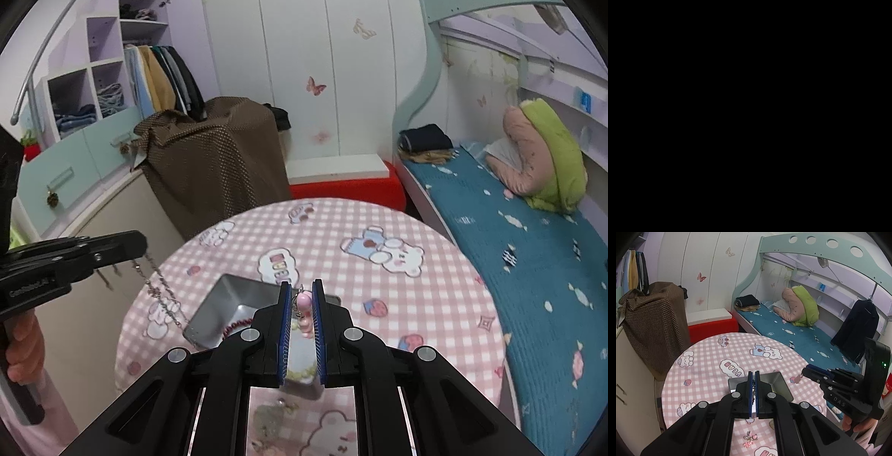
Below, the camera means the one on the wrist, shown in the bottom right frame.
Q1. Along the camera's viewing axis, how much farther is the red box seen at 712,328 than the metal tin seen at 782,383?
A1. approximately 97.6 cm

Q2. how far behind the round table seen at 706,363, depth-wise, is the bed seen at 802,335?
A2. approximately 92.3 cm

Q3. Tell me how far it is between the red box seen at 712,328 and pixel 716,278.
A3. approximately 71.7 cm

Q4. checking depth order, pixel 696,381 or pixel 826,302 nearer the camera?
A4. pixel 696,381

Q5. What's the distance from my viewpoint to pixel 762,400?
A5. approximately 7.8 cm

